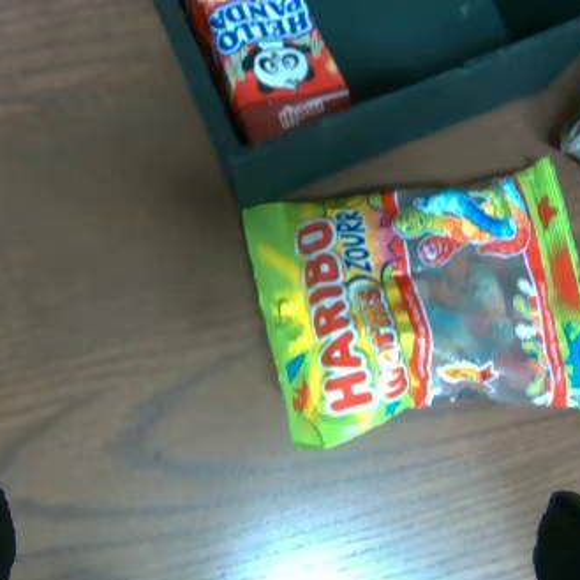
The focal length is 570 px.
In the gripper's frame, the red snack packet seen at (284, 81) sits relative to its pointing line, up or down, at 52mm up.
In this image, the depth of the red snack packet seen at (284, 81) is roughly 292mm.
To be in line with the red snack packet seen at (284, 81), the fingertips should slide 7mm to the right.
